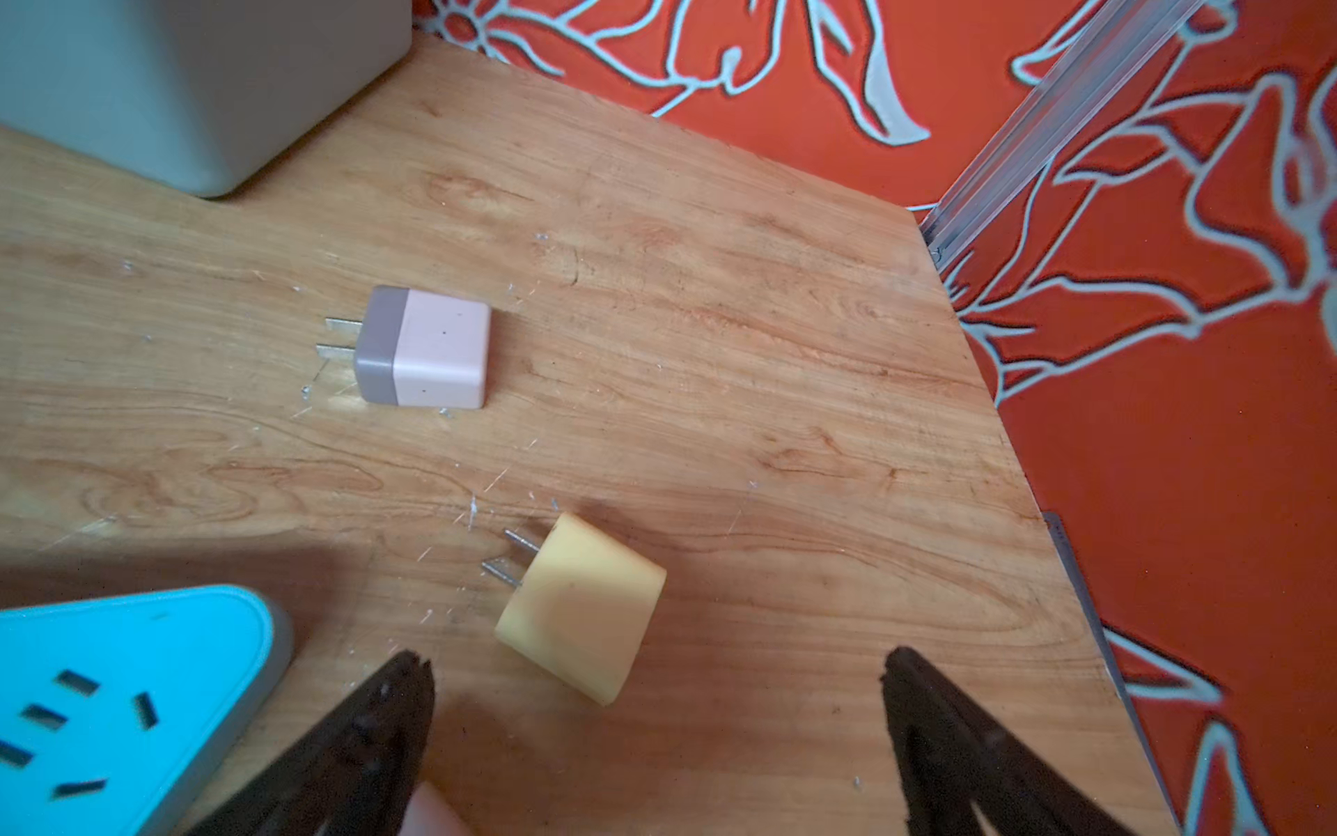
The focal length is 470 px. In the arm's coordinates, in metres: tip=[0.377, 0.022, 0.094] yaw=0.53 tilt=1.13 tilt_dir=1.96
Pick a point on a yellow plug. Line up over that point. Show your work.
Yellow plug: pixel (579, 607)
Going straight down, the gripper lands at: (586, 718)
Gap right in the image ≈ -0.010 m
Gap up in the image ≈ 0.026 m
Image right, in the arm's axes = (cos(yaw), sin(yaw)) = (cos(0.53), sin(0.53)) = (0.863, 0.506)
Image up, in the arm's axes = (-sin(yaw), cos(yaw)) = (-0.506, 0.863)
Move = gap right × image right + gap up × image up = -0.010 × (0.863, 0.506) + 0.026 × (-0.506, 0.863) = (-0.022, 0.017) m
Target = tip + move = (0.377, 0.022) + (-0.022, 0.017) = (0.355, 0.039) m
Length of the move = √((-0.022)² + 0.017²) = 0.028 m
Lined up already (within 0.02 m)? 0.028 ≥ 0.02, so no
